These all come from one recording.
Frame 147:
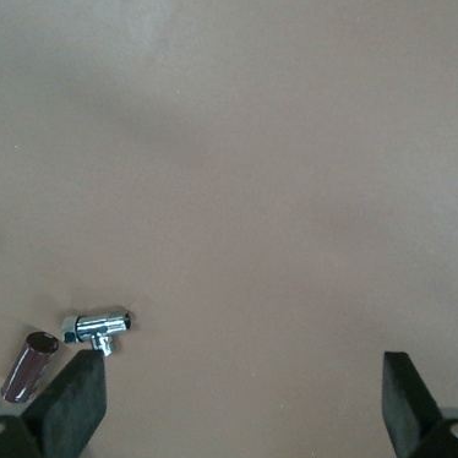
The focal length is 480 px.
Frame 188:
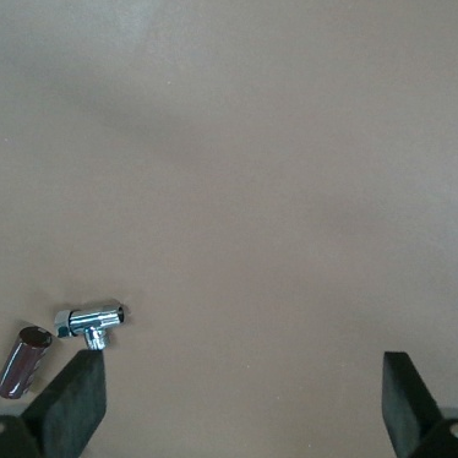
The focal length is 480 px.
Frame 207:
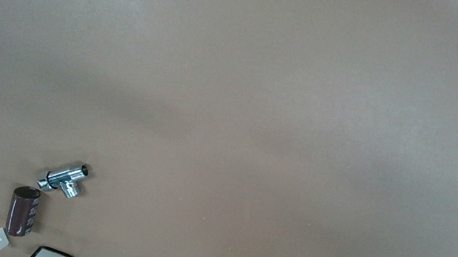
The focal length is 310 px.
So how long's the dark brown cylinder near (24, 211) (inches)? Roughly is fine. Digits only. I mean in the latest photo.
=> 3
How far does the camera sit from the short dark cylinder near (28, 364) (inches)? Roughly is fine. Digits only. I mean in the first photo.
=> 17
